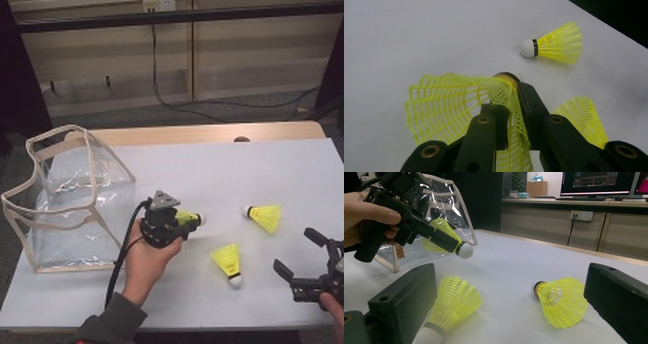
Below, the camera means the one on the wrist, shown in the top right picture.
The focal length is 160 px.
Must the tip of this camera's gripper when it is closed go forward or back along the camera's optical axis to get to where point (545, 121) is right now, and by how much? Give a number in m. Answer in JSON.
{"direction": "back", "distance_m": 0.044}

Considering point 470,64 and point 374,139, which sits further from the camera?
point 470,64

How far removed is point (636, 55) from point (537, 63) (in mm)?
240

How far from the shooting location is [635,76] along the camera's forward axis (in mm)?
282

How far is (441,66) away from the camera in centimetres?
20.5

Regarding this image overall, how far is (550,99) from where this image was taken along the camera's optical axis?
0.21 metres

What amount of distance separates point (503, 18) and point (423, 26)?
14.8 cm

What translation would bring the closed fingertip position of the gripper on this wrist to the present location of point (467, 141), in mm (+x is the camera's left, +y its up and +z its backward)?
(20, -14, 54)

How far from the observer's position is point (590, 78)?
0.26 meters

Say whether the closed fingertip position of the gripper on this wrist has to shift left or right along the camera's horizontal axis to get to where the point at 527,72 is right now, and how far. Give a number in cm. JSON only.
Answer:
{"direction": "right", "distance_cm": 3.6}

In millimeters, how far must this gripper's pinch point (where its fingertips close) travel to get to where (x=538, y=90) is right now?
115

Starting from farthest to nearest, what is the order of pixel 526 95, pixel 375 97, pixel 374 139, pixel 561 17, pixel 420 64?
1. pixel 561 17
2. pixel 420 64
3. pixel 375 97
4. pixel 374 139
5. pixel 526 95

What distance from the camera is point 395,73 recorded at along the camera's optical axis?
7.30 inches

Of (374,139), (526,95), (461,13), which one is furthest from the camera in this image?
(461,13)

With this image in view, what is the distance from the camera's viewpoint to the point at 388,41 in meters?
0.21

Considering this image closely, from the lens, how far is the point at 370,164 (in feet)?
0.43

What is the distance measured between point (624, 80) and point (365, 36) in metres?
0.41

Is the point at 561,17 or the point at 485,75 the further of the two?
the point at 561,17

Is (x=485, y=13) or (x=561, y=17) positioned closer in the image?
(x=485, y=13)

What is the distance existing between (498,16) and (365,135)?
0.893 feet

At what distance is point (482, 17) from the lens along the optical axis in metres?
0.29

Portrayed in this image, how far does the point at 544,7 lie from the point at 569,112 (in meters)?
0.28

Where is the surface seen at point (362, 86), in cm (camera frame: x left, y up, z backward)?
(14.6, 0.0, -16.8)

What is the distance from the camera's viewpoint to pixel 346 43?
0.19 m

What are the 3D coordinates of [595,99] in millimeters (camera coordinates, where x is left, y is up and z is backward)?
(-148, -20, -231)

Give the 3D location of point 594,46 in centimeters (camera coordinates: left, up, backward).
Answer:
(-20.0, 8.1, -31.4)

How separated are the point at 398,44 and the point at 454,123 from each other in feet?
0.46
